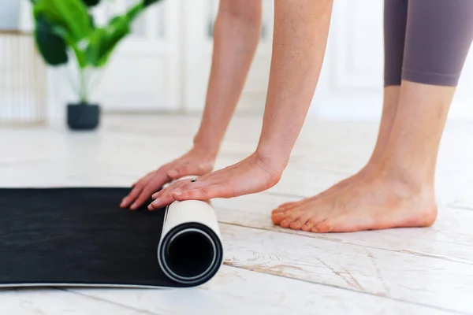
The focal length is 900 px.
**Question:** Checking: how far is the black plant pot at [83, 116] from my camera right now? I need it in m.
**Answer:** ~3.603 metres

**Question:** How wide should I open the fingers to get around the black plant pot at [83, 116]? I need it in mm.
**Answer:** ~130 millimetres

